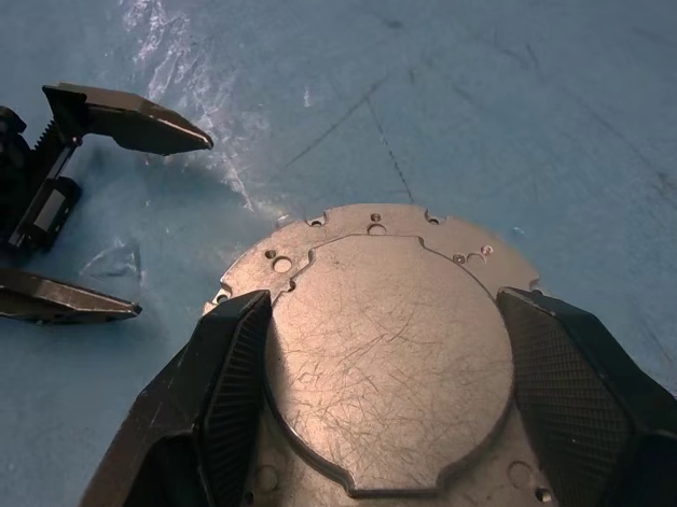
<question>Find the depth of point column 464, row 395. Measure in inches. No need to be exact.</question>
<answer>approx. 3 inches</answer>
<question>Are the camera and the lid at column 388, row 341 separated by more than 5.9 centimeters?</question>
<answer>yes</answer>
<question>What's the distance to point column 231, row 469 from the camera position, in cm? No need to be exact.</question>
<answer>approx. 7 centimeters</answer>
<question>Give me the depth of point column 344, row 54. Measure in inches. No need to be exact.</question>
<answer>approx. 9 inches</answer>
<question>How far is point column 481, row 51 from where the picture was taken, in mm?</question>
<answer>approx. 220 millimeters</answer>
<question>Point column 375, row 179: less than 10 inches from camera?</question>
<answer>yes</answer>
